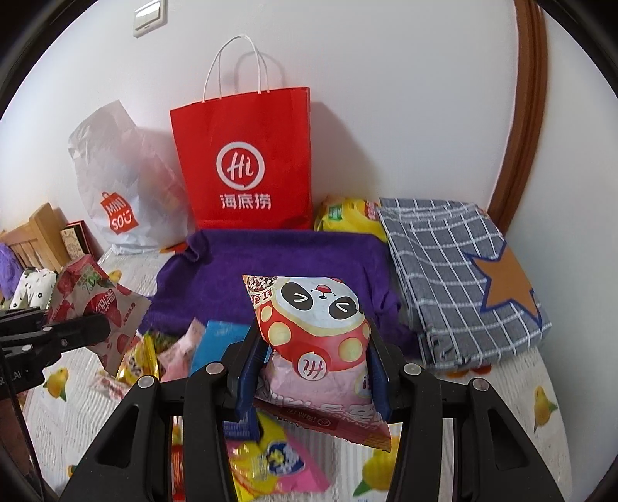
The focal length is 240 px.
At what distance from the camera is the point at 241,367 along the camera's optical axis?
7.6 centimetres

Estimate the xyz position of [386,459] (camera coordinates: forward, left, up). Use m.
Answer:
(0.170, -0.073, -0.198)

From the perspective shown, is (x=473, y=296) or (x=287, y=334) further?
(x=473, y=296)

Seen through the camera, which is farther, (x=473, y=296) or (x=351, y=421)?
(x=473, y=296)

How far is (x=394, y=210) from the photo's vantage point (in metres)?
0.43

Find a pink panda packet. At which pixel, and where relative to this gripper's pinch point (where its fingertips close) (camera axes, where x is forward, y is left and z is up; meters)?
(313,336), offset (-0.045, 0.002, 0.010)

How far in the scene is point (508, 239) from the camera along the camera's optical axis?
456 millimetres

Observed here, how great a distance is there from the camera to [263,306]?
9.5cm

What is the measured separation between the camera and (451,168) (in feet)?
1.43

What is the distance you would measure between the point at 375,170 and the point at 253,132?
0.26 metres

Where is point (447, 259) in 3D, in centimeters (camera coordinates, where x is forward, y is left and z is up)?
(36.5, -22.9, 0.6)

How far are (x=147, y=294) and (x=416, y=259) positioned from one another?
1.458 feet

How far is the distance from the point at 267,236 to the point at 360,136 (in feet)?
0.86

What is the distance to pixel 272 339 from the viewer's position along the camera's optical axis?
8.5 cm

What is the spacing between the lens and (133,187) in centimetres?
31.6

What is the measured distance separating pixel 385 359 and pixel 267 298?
0.05 m

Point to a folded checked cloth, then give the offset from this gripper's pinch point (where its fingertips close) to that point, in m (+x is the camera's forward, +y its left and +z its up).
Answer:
[459,278], offset (0.206, -0.235, 0.011)

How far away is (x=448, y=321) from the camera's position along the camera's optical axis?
0.26 meters

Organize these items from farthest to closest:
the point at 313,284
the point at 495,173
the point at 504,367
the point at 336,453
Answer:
the point at 495,173 → the point at 504,367 → the point at 336,453 → the point at 313,284
